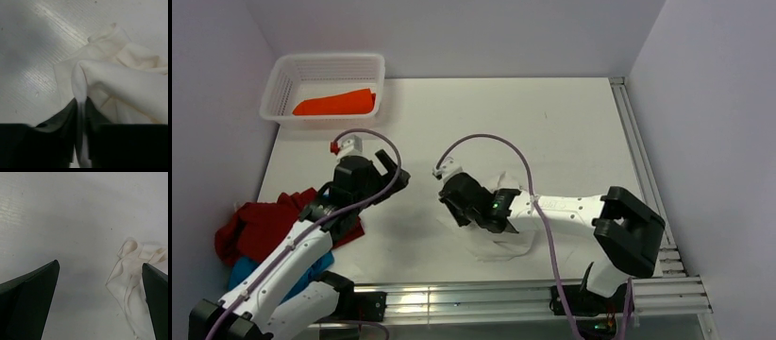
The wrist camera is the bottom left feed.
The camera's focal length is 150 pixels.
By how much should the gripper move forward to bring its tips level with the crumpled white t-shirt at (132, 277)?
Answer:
Still 8.2cm.
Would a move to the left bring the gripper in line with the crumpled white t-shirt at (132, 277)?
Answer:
no
